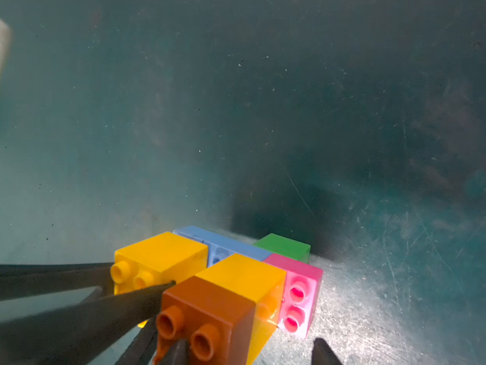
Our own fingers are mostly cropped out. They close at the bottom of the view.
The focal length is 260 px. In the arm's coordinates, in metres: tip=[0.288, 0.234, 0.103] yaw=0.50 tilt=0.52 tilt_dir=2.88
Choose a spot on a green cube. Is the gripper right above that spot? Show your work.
Green cube: at (292, 246)
Going straight down, the gripper lands at: (243, 357)
Offset right in the image: about 0.001 m
Offset up in the image: about 0.021 m
Image right, in the arm's axes = (cos(yaw), sin(yaw)) = (cos(0.50), sin(0.50)) = (0.878, 0.479)
Image up, in the arm's axes = (-sin(yaw), cos(yaw)) = (-0.479, 0.878)
Move = offset right * image right + offset up * image up = 0.001 * (0.878, 0.479) + 0.021 * (-0.479, 0.878) = (-0.009, 0.019) m
Target = tip + move = (0.288, 0.234) + (-0.009, 0.019) = (0.279, 0.253) m
Distance to move = sqrt((-0.009)^2 + 0.019^2) = 0.021 m
Lined up (within 0.02 m)? 0.021 >= 0.02, so no
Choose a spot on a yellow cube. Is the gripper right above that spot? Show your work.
Yellow cube: at (166, 257)
Going straight down, the gripper lands at: (243, 357)
Offset right in the image: about -0.042 m
Offset up in the image: about 0.027 m
Image right, in the arm's axes = (cos(yaw), sin(yaw)) = (cos(0.50), sin(0.50)) = (0.878, 0.479)
Image up, in the arm's axes = (-sin(yaw), cos(yaw)) = (-0.479, 0.878)
Move = offset right * image right + offset up * image up = -0.042 * (0.878, 0.479) + 0.027 * (-0.479, 0.878) = (-0.050, 0.004) m
Target = tip + move = (0.288, 0.234) + (-0.050, 0.004) = (0.238, 0.238) m
Distance to move = sqrt((-0.050)^2 + 0.004^2) = 0.050 m
Lined up (within 0.02 m)? 0.050 >= 0.02, so no
